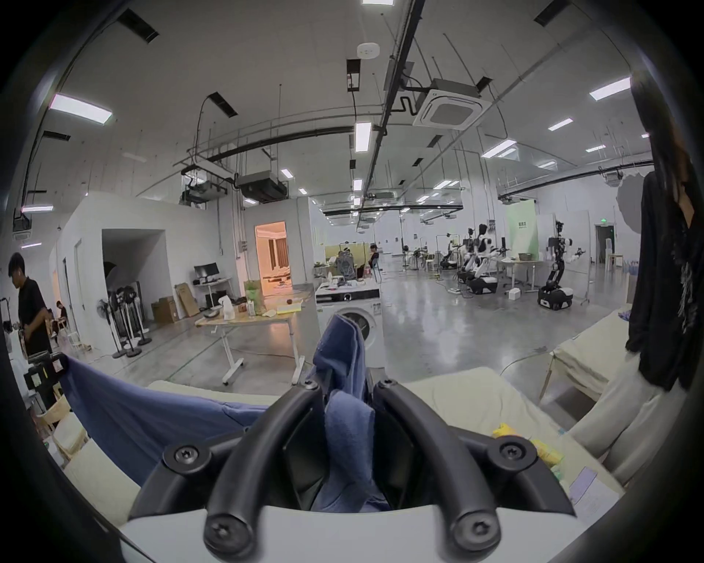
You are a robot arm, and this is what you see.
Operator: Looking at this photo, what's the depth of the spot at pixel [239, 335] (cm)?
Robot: 319.4 centimeters
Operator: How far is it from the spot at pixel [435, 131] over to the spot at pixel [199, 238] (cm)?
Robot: 857.9 centimeters
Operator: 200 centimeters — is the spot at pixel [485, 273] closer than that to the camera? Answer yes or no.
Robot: No
